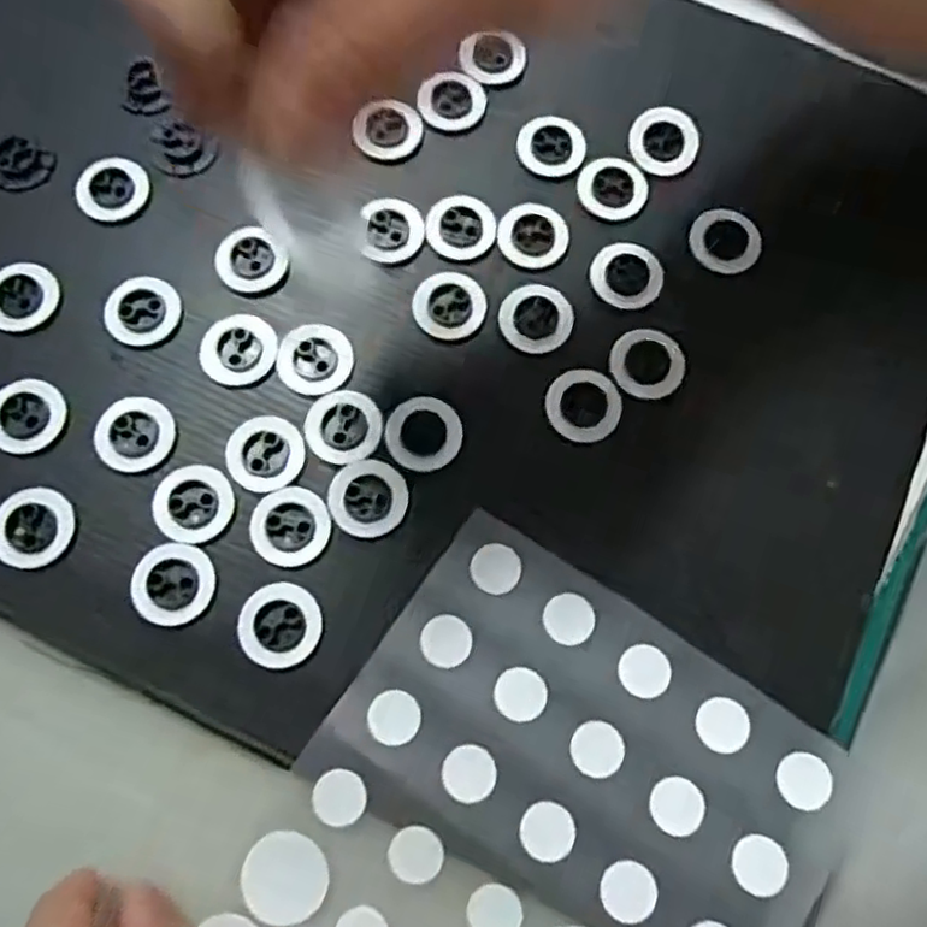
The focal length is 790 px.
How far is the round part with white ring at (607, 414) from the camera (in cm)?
29.7
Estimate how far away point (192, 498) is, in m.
0.281
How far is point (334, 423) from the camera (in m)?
0.289
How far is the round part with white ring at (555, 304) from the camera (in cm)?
30.6
